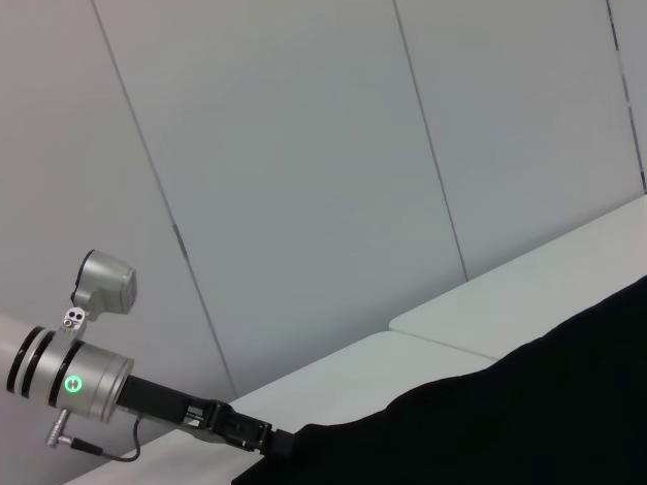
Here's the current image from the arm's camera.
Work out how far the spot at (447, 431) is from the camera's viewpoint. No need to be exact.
54 cm
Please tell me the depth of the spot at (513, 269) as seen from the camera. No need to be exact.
92 cm
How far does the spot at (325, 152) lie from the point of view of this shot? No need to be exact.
86 cm
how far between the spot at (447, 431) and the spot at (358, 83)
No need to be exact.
51 cm
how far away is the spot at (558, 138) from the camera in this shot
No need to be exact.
101 cm
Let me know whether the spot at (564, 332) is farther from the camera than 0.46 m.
Yes
